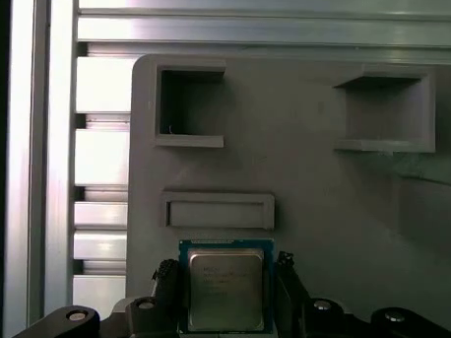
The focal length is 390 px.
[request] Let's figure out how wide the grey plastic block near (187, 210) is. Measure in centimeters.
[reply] 1.7
